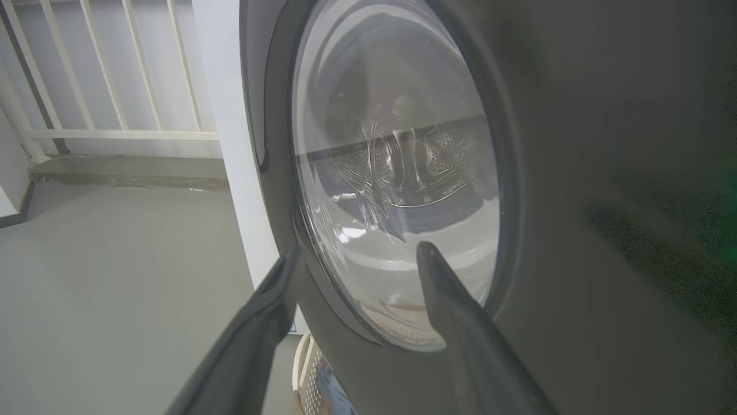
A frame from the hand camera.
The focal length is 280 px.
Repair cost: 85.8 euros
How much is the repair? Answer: The repair costs 85.8 euros.
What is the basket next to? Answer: The washing machine
Estimate how far from the lens the step at column 127, row 173 is. I need it in centimeters. Answer: 125
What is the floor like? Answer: Smooth and plain grey
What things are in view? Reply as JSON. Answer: ["front-loading washing machine", "laundry basket", "white railing", "low step", "gripper fingers"]
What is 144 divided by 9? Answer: 144 divided by 9 is 16.
Depth estimate for the white railing at column 106, row 70, please. I need it in centimeters. Answer: 114
